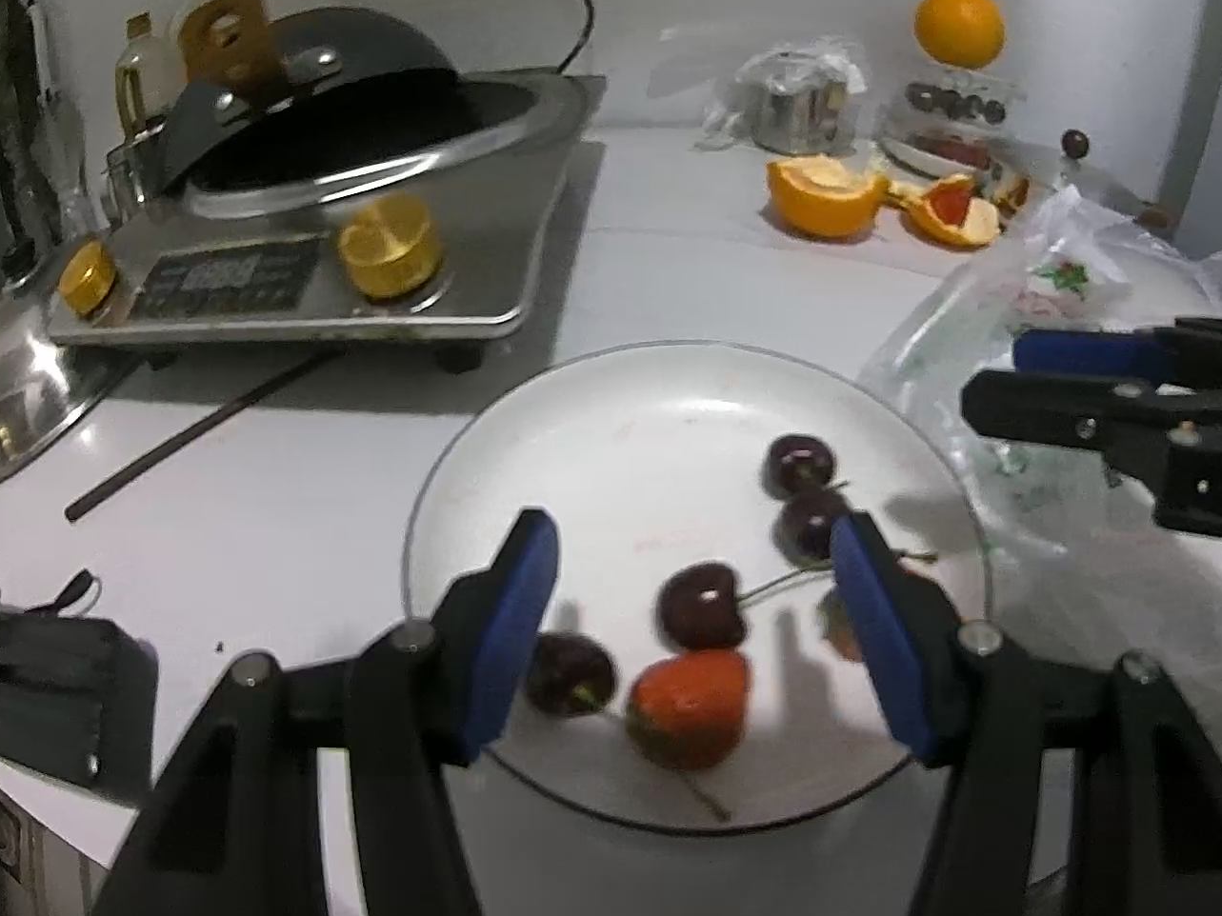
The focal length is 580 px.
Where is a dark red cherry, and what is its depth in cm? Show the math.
Pixel: (702, 607)
Opposite edges: (655, 610), (739, 603)
Size in the image = sqrt((739 - 655)**2 + (610 - 603)**2) = 84 px
Physical size ~ 2.4 cm
Depth = focal length * physical size / size in the image = 580 * 2.4 / 84 = 16.6 cm
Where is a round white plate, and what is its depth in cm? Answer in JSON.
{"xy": [600, 430], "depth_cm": 22.9}
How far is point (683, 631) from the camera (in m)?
0.15
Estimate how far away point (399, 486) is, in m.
0.22
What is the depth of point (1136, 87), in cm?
62.7
